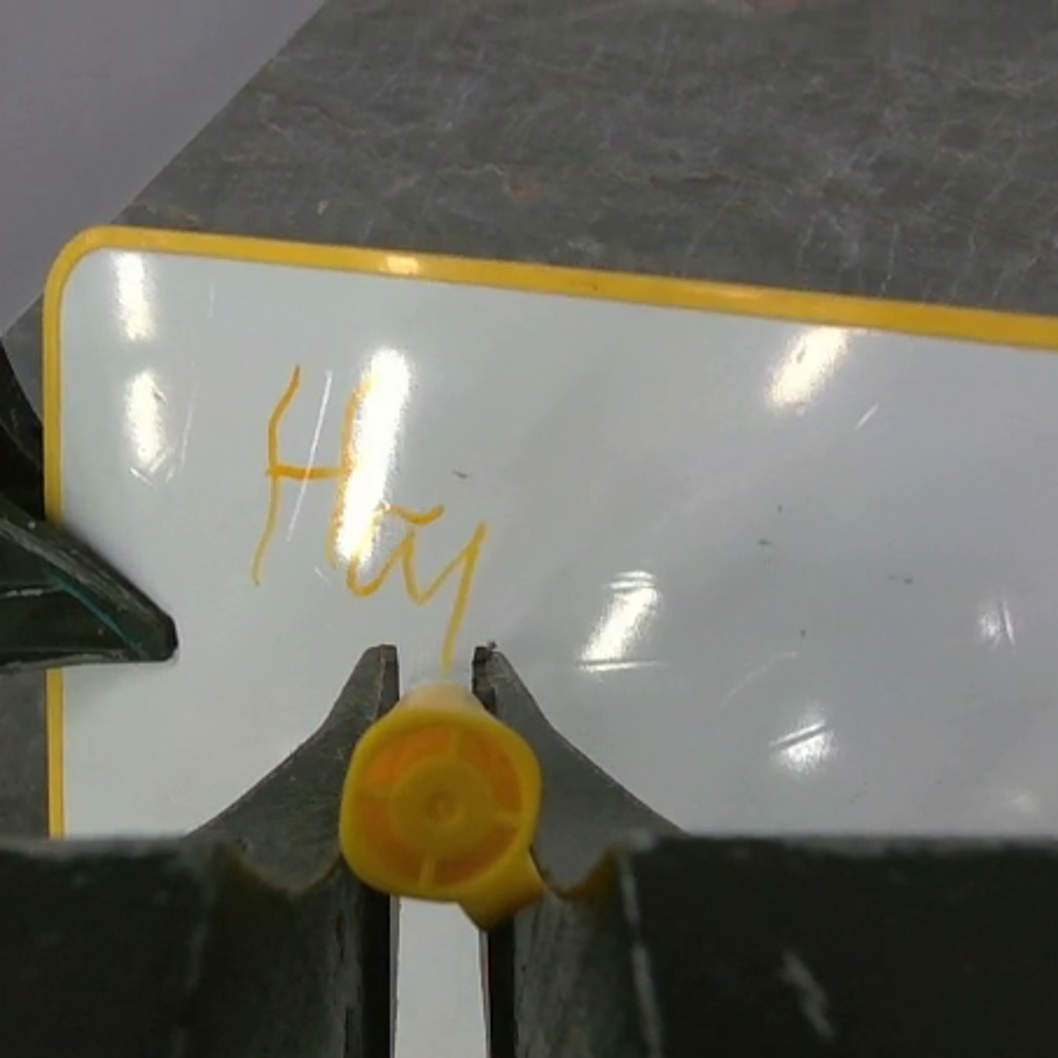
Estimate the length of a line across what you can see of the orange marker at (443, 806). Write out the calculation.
Physical span ≈ 1.7 cm
Endpoints: (342, 806), (540, 806)
Span in the image = 540 - 342 = 198 px
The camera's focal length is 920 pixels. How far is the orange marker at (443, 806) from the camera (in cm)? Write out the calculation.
Depth = focal length × physical span / span in the image = 920 × 1.7 / 198 = 7.9 cm
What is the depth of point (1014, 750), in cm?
17.5
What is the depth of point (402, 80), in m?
0.554
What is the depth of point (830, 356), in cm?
17.8
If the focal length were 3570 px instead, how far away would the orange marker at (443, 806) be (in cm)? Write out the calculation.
Depth = focal length × physical span / span in the image = 3570 × 1.7 / 198 = 30.7 cm
